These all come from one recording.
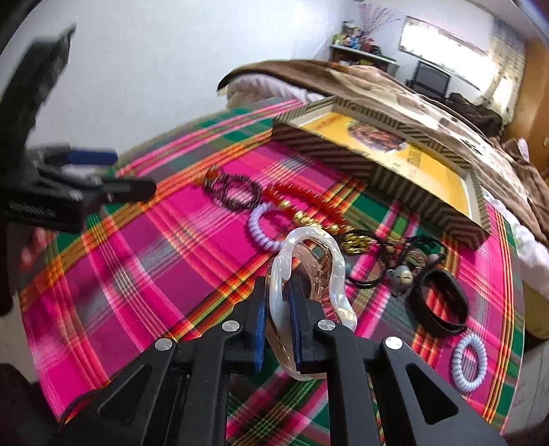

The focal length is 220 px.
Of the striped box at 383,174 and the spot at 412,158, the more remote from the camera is the spot at 412,158.
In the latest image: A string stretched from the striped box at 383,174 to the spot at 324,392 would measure twenty-two centimetres.
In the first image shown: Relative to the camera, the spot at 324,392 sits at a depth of ten centimetres.
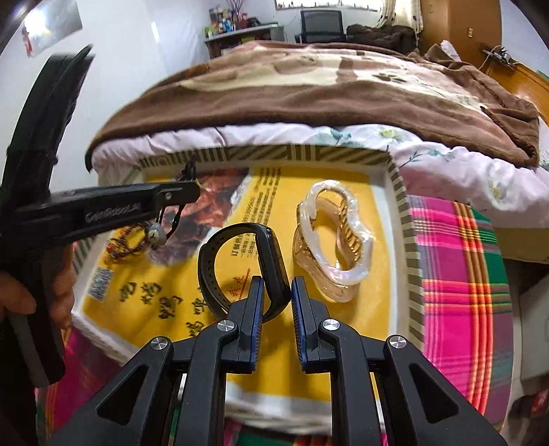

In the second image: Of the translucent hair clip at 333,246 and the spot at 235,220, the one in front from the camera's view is the translucent hair clip at 333,246.
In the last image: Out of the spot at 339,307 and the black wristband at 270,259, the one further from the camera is the spot at 339,307.
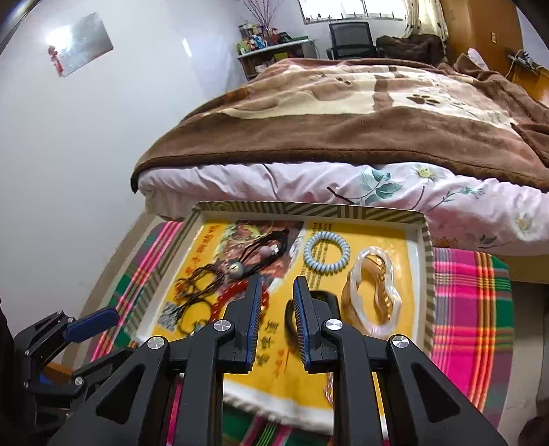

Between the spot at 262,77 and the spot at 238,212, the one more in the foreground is the spot at 238,212.
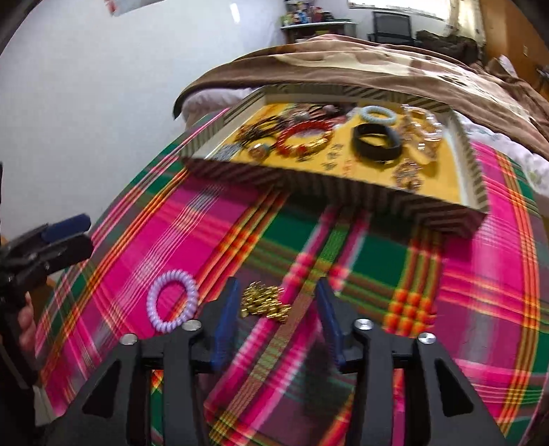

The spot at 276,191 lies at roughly twenty-one centimetres from the camera.
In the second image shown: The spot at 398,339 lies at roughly six centimetres from the camera.
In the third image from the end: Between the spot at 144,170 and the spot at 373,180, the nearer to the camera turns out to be the spot at 373,180.
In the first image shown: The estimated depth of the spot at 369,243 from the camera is eighteen centimetres.
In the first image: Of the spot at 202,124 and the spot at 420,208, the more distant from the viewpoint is the spot at 202,124.
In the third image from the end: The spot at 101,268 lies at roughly nineteen centimetres from the camera.
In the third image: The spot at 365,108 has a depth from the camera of fifty-eight centimetres.
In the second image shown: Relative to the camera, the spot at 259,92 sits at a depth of fifty-four centimetres.
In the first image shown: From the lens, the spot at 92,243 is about sixteen centimetres away.
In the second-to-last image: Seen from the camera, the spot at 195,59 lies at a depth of one hundred thirty-eight centimetres.
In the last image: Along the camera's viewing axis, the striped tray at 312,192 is eighteen centimetres out.
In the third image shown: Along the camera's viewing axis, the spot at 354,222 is twenty-six centimetres out.
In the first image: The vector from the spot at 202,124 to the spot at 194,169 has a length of fourteen centimetres.
